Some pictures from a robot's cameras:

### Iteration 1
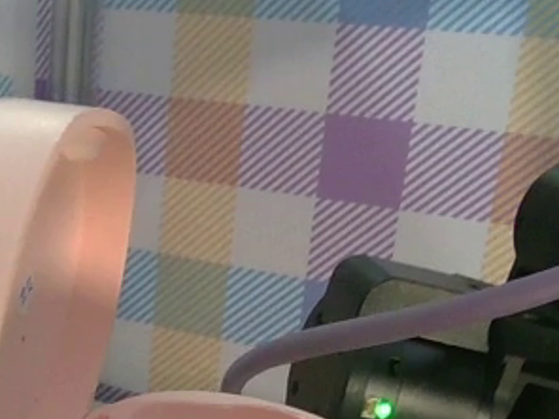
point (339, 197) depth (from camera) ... 0.786 m
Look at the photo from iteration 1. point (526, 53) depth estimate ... 0.722 m

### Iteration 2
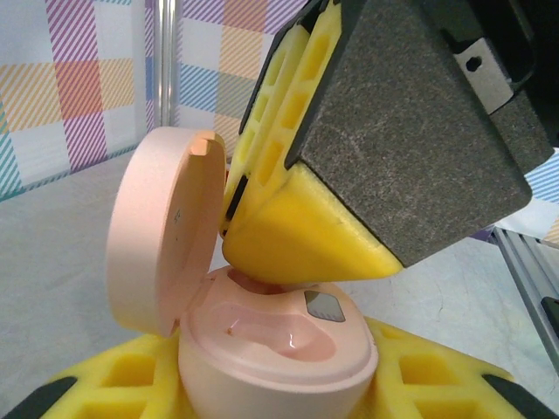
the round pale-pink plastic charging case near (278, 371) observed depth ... 0.051 m
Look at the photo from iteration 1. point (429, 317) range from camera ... 0.223 m
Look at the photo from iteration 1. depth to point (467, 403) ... 0.239 m
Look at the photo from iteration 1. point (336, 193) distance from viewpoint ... 0.786 m
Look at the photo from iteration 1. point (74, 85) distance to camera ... 0.823 m
